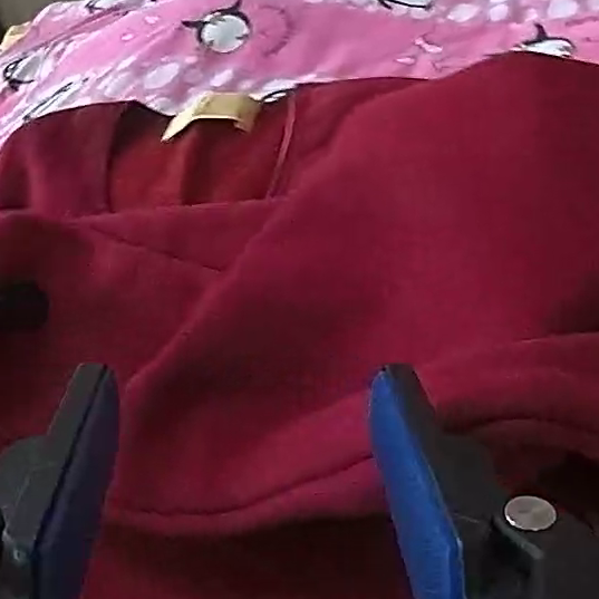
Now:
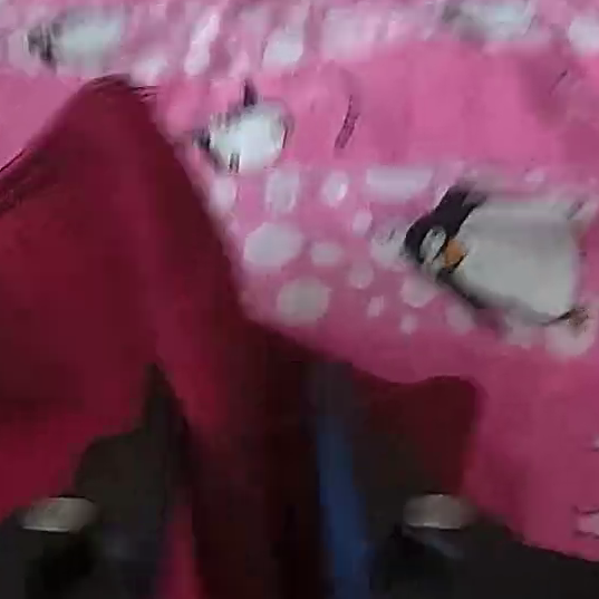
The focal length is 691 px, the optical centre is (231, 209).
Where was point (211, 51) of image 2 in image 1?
[508, 6]
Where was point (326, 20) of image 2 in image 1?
out of view
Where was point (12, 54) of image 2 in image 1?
out of view
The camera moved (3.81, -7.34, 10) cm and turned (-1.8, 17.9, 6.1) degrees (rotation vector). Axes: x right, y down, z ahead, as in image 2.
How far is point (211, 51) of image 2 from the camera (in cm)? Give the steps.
In image 1: (508, 6)
Lens distortion: too large to triangulate
Depth by eye ≈ 30.3 cm
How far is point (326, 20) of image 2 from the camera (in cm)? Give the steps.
In image 1: out of view, so can't triangulate
Depth by eye ≈ 30.3 cm
